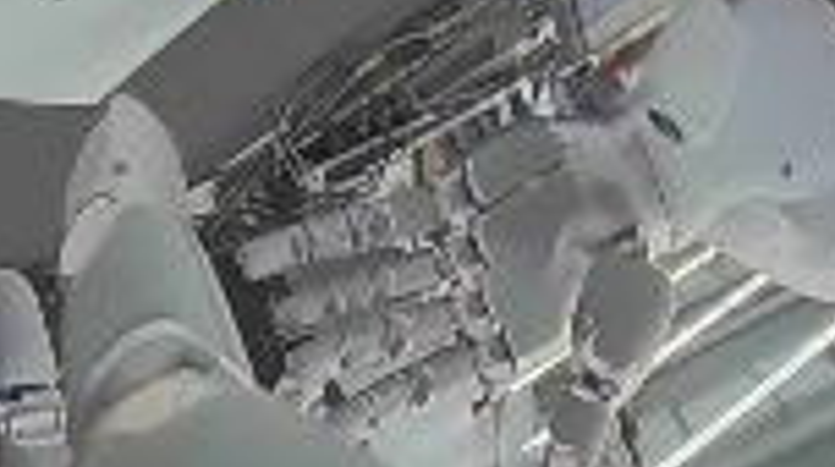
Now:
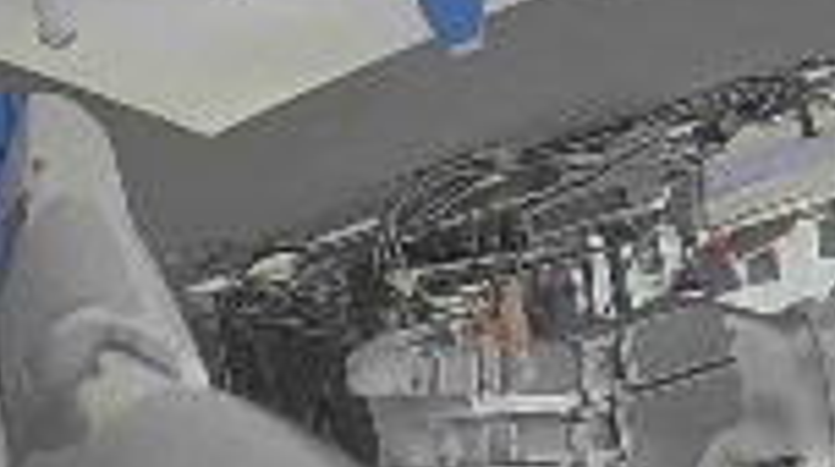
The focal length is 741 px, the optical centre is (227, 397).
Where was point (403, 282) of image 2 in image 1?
[311, 180]
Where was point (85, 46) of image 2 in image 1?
out of view
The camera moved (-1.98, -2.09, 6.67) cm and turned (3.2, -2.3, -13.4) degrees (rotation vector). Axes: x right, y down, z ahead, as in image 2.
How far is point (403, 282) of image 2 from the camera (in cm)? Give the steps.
In image 1: (311, 180)
Lens distortion: too large to triangulate
Depth ≈ 71.6 cm
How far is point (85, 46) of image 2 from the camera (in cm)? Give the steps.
In image 1: out of view, so can't triangulate
Depth ≈ 19.6 cm
